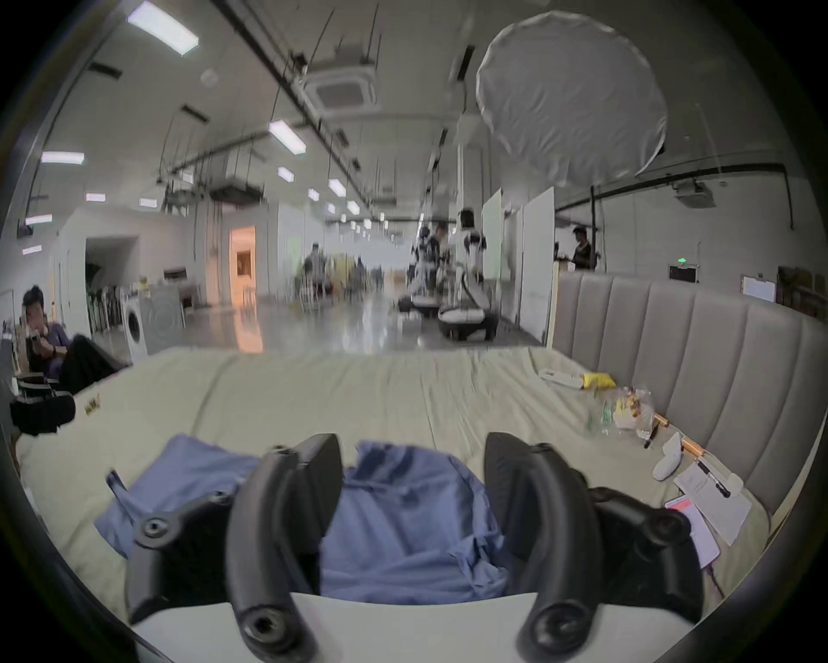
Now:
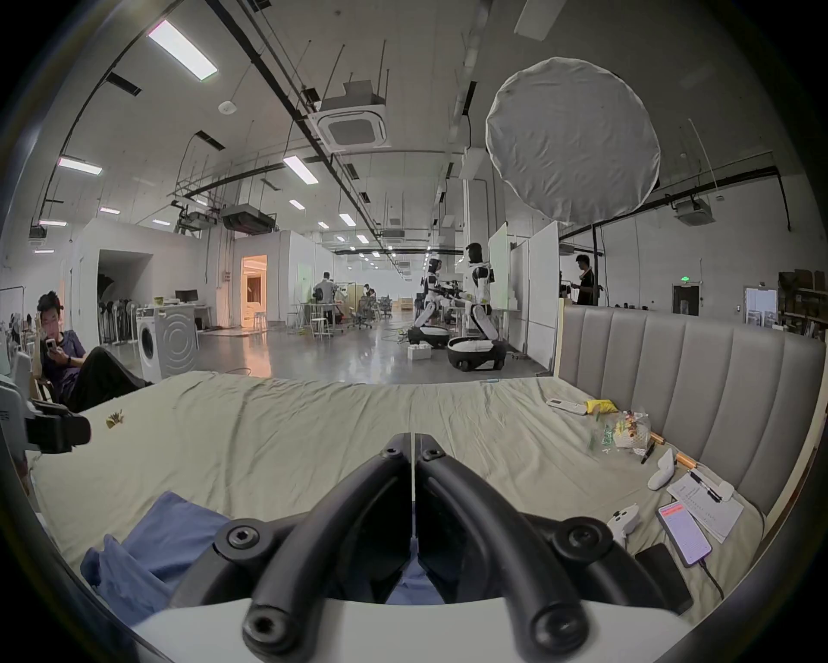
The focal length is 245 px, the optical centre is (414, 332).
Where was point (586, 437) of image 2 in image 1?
[583, 415]
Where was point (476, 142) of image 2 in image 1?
[471, 106]
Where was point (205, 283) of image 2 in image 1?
[193, 261]
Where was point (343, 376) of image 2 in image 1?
[335, 349]
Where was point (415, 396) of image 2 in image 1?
[395, 366]
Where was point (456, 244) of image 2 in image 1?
[449, 213]
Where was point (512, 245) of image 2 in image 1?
[507, 213]
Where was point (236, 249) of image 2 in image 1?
[224, 224]
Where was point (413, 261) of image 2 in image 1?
[405, 231]
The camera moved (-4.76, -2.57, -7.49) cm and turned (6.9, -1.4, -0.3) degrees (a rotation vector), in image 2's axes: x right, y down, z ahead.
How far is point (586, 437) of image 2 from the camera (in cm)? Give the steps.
Match in image 1: (583, 415)
Lens distortion: too large to triangulate
Depth ≈ 52.0 cm
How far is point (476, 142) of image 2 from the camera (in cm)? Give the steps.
Match in image 1: (471, 106)
Lens distortion: too large to triangulate
Depth ≈ 347.4 cm
